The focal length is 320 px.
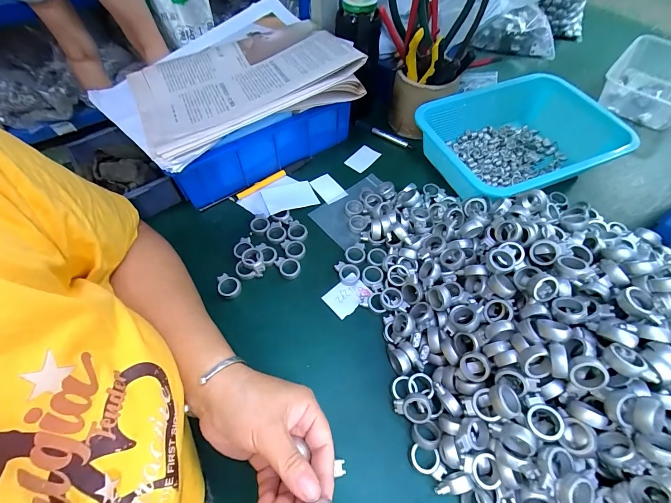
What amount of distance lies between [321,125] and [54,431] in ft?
1.671

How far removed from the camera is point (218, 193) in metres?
0.470

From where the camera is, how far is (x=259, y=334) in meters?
0.359

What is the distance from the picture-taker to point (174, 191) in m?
0.438

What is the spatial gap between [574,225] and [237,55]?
51.4 cm

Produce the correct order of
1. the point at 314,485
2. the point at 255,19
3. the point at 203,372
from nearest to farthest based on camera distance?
1. the point at 314,485
2. the point at 203,372
3. the point at 255,19

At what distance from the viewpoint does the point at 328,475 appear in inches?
9.05

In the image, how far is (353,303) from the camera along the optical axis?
0.378 meters

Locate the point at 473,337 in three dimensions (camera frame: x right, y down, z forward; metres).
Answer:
(0.133, 0.083, 0.305)

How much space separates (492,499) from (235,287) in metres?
0.322

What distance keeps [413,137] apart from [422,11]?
18.0cm

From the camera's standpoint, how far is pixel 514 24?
24.86 inches

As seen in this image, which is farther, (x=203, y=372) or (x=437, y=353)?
(x=437, y=353)

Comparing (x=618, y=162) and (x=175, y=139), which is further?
(x=618, y=162)

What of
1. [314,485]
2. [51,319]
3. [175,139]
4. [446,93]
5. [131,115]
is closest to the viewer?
[51,319]

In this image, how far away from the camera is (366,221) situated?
0.436 metres

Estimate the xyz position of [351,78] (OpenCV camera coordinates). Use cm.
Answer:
(2.1, -22.1, 40.5)

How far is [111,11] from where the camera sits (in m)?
1.290

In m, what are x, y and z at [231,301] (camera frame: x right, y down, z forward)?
(-0.124, 0.060, 0.378)

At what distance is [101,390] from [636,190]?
0.682 meters

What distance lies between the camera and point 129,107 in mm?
435

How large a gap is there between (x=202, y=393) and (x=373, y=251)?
0.250 m

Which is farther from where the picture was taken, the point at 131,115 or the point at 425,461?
the point at 131,115
